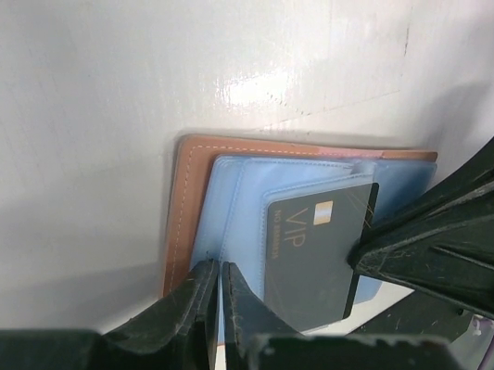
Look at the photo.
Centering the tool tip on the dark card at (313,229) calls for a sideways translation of 0.04 meters to the right.
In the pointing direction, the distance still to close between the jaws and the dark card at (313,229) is 0.02 meters.
